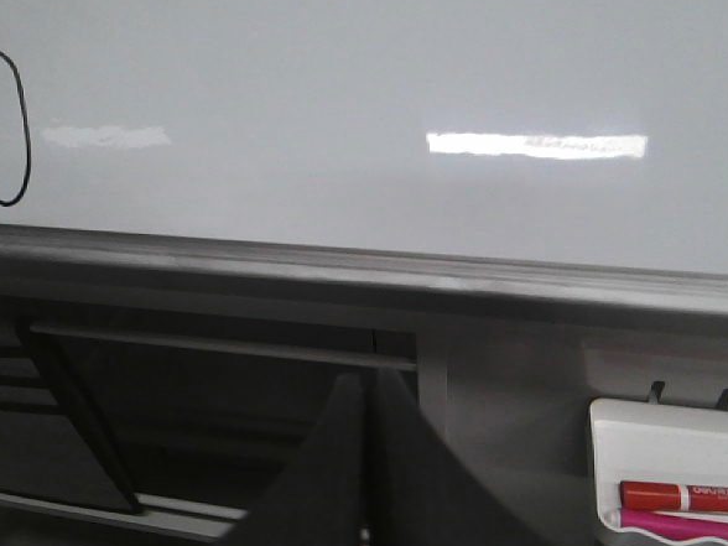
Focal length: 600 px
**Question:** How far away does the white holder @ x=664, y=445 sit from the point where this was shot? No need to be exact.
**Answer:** Roughly 38 cm from the viewpoint.

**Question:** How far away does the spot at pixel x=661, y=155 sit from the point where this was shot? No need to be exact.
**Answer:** Roughly 27 cm from the viewpoint.

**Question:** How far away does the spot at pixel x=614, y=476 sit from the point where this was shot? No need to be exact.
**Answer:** Roughly 37 cm from the viewpoint.

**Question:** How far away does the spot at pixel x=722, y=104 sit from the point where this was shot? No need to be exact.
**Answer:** Roughly 26 cm from the viewpoint.

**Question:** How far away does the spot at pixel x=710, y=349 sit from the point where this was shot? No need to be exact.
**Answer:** Roughly 33 cm from the viewpoint.

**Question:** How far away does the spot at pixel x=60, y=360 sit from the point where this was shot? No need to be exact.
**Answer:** Roughly 49 cm from the viewpoint.

